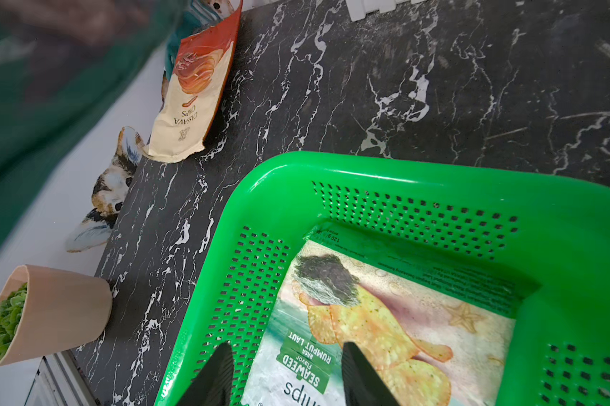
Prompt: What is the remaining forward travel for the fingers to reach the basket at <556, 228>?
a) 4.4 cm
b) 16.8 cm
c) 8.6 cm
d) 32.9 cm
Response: a

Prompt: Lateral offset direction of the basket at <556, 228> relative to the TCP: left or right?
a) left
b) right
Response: b

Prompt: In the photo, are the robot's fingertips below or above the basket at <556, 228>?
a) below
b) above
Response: a

